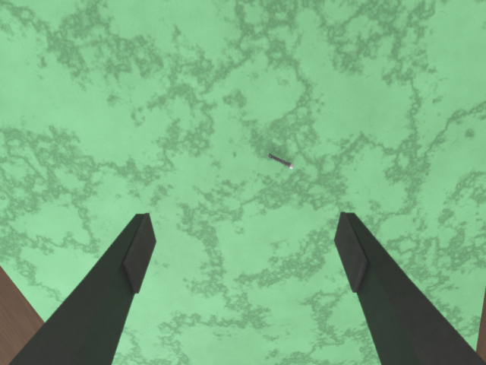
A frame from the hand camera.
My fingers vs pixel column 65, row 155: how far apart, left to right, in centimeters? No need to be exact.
12cm left.
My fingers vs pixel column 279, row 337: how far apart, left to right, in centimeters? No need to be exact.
4cm right.
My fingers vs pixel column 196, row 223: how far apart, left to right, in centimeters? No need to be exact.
4cm left.
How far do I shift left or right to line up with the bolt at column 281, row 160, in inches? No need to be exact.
1in right to line up with the bolt at column 281, row 160.
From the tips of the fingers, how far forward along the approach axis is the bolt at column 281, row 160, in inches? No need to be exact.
The bolt at column 281, row 160 is 3in ahead.
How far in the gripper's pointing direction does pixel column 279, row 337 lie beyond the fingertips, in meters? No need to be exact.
Estimated 0.06m.
